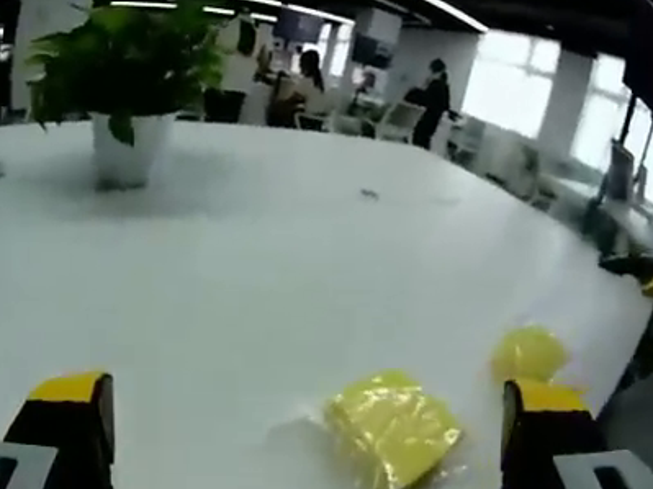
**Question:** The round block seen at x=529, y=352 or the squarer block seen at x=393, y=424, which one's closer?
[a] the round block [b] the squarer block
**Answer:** b

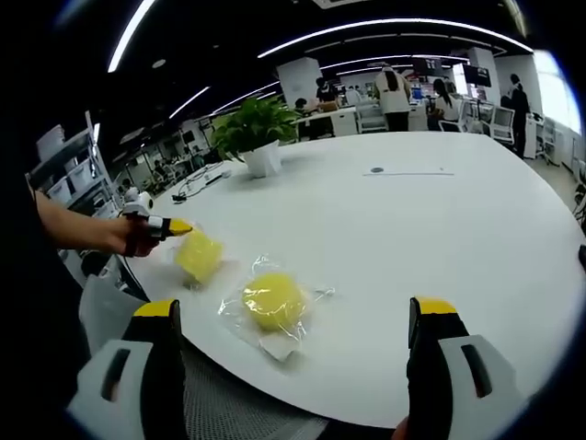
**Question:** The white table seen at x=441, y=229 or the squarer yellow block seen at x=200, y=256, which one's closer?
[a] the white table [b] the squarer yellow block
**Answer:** a

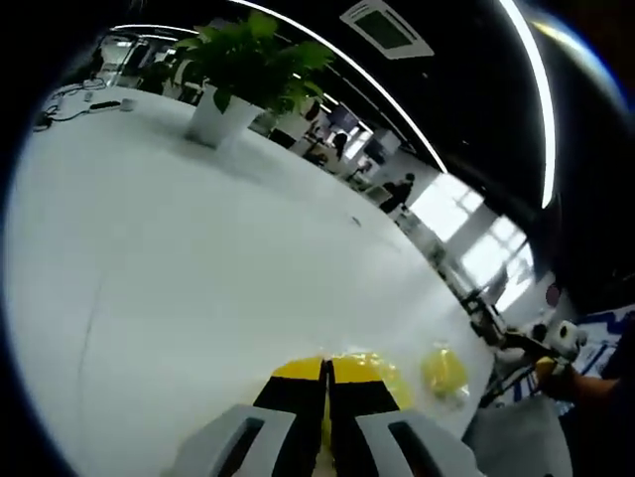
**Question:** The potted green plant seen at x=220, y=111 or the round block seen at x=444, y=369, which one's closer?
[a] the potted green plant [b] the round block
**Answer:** b

